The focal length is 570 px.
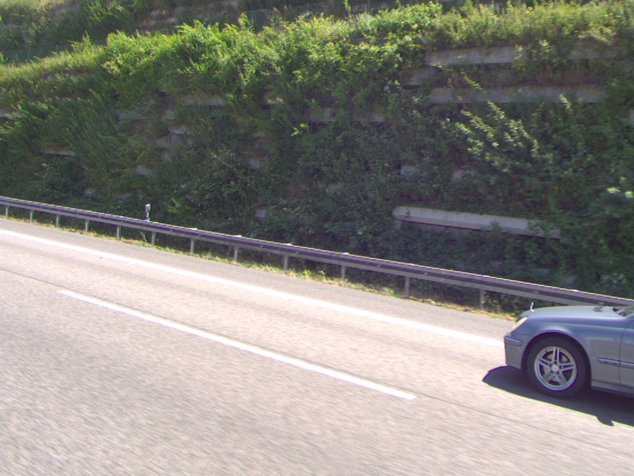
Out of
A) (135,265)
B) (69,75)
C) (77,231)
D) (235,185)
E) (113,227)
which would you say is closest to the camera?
(135,265)

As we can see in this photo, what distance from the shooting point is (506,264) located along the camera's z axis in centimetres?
1471

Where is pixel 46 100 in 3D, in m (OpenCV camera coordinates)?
(-13.67, -6.75, 30.95)

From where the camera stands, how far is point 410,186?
16.8 m

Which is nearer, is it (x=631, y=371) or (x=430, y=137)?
(x=631, y=371)

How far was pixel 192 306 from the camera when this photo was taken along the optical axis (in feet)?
29.5

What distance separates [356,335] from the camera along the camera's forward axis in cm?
812

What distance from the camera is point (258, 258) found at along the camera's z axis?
19.6 metres

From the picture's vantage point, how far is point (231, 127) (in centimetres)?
2272

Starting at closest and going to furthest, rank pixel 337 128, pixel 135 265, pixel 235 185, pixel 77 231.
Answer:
pixel 135 265 < pixel 337 128 < pixel 235 185 < pixel 77 231

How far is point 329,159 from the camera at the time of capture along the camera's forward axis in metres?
19.5

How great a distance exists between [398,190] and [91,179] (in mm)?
16595

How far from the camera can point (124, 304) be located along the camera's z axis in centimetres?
862

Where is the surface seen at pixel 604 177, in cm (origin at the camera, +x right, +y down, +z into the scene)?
(734, -149, 1372)

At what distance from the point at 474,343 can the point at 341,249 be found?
31.6 feet

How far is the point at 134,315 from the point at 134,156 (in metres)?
19.7

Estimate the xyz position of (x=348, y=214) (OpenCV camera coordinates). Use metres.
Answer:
(1.06, -0.72, 18.14)

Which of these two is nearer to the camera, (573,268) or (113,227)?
(573,268)

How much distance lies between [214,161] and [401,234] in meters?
9.00

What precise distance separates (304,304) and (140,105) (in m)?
18.9

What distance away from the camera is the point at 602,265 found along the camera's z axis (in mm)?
13279

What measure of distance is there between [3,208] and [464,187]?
82.4ft

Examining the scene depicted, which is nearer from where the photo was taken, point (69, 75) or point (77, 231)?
point (77, 231)
